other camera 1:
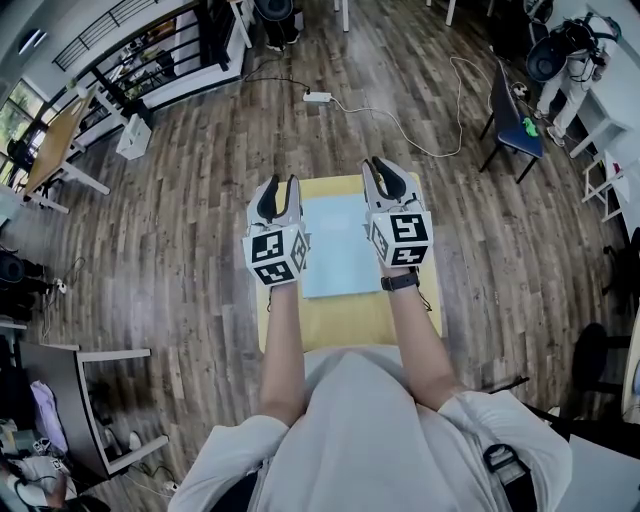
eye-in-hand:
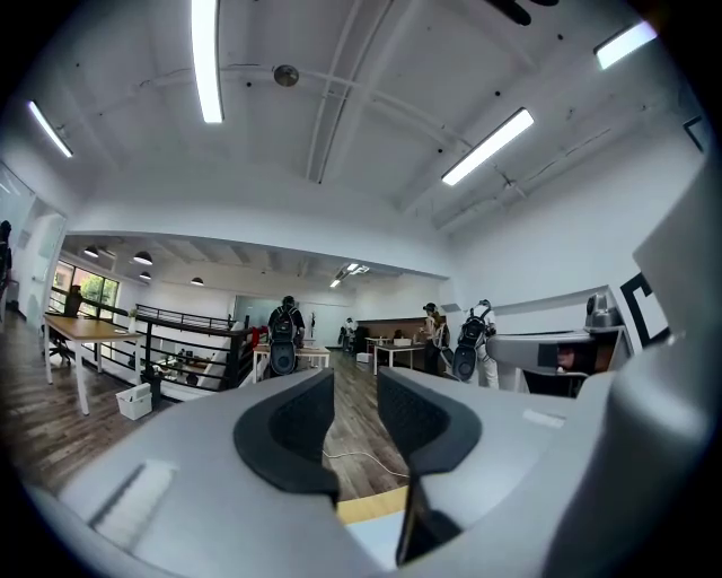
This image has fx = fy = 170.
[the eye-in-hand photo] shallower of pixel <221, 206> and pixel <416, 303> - pixel <221, 206>
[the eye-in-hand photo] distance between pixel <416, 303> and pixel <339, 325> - 3.41 metres
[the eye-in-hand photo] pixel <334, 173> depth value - 2.46 metres
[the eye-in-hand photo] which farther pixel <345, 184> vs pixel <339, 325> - pixel <339, 325>
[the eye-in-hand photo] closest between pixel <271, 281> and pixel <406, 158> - pixel <406, 158>
